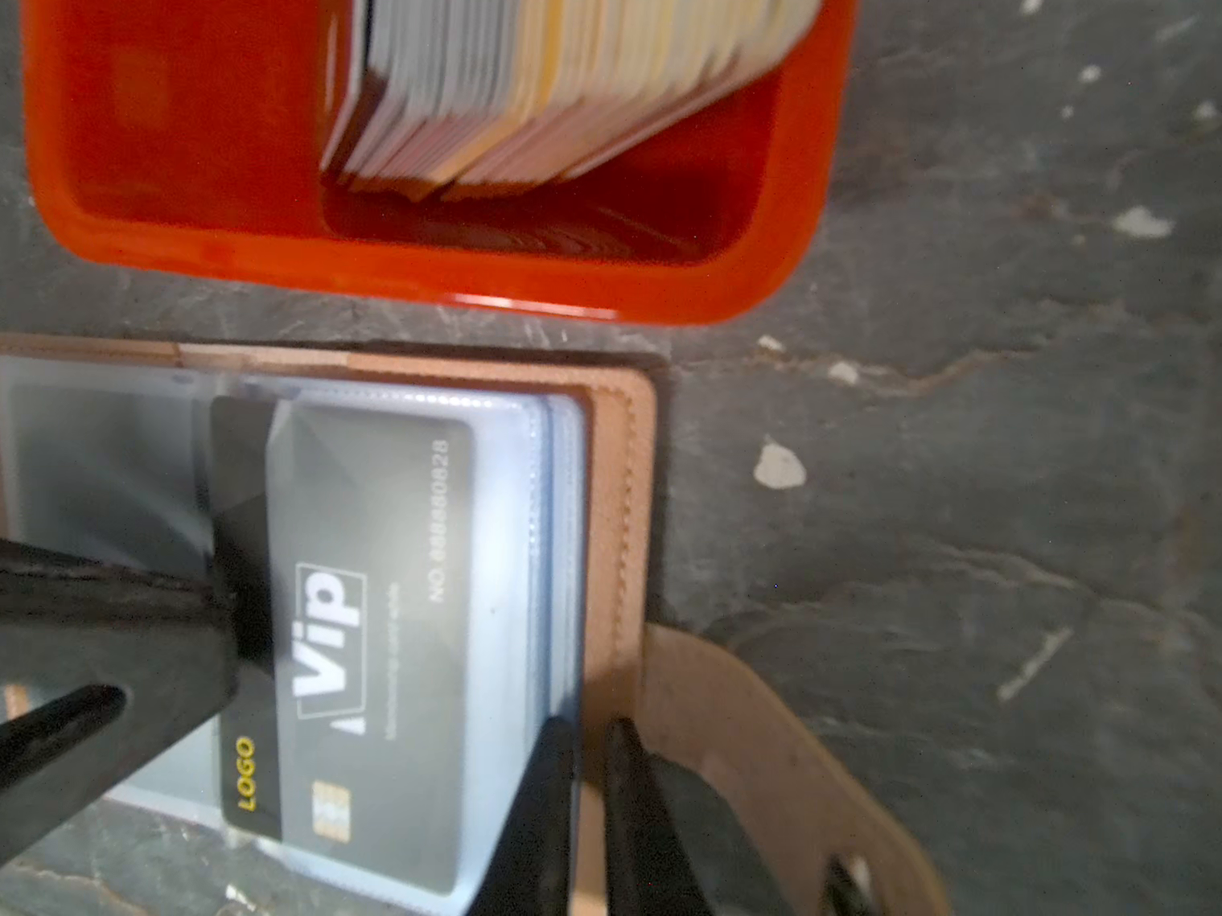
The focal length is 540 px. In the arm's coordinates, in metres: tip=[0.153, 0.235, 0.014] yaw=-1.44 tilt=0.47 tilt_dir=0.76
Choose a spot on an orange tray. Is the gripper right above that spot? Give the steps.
Orange tray: at (170, 43)
Where the gripper would land: (588, 736)
Offset right in the picture: about -0.052 m
Offset up in the picture: about 0.104 m
Picture right, in the arm's axes = (cos(yaw), sin(yaw)) = (cos(-1.44), sin(-1.44)) = (0.130, -0.991)
Picture up, in the arm's axes = (-sin(yaw), cos(yaw)) = (0.991, 0.130)
Move = offset right * picture right + offset up * picture up = -0.052 * (0.130, -0.991) + 0.104 * (0.991, 0.130) = (0.096, 0.065) m
Target = tip + move = (0.153, 0.235) + (0.096, 0.065) = (0.249, 0.300) m
Distance to move = sqrt(0.096^2 + 0.065^2) = 0.116 m
Lined up (within 0.02 m)? 0.116 >= 0.02, so no
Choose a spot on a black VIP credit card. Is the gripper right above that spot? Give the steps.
Black VIP credit card: at (369, 478)
Where the gripper would land: (588, 736)
Offset right in the picture: about -0.039 m
Offset up in the picture: about 0.043 m
Picture right, in the arm's axes = (cos(yaw), sin(yaw)) = (cos(-1.44), sin(-1.44)) = (0.130, -0.991)
Picture up, in the arm's axes = (-sin(yaw), cos(yaw)) = (0.991, 0.130)
Move = offset right * picture right + offset up * picture up = -0.039 * (0.130, -0.991) + 0.043 * (0.991, 0.130) = (0.038, 0.044) m
Target = tip + move = (0.153, 0.235) + (0.038, 0.044) = (0.191, 0.279) m
Distance to move = sqrt(0.038^2 + 0.044^2) = 0.058 m
Lined up (within 0.02 m)? 0.058 >= 0.02, so no
